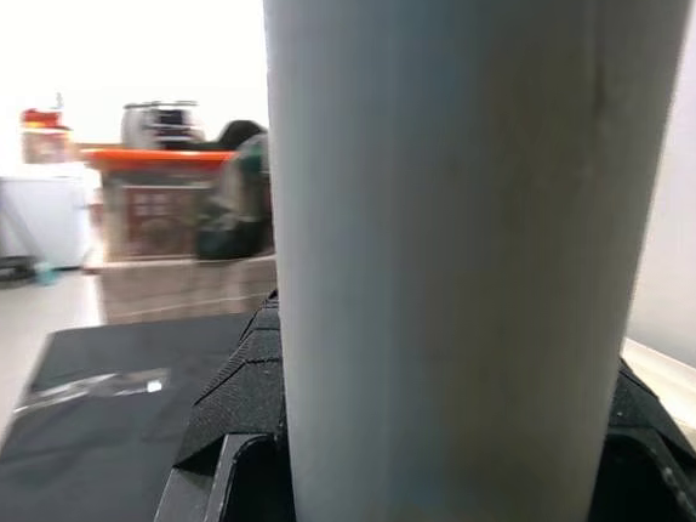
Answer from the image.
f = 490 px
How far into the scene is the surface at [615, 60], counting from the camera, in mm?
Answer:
43 mm
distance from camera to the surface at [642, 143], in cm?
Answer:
4.8 cm
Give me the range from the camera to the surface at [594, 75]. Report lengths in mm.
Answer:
43 mm
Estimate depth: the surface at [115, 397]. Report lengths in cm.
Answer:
53.7 cm
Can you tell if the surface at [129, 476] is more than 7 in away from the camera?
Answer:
Yes
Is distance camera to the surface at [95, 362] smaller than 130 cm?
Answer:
Yes
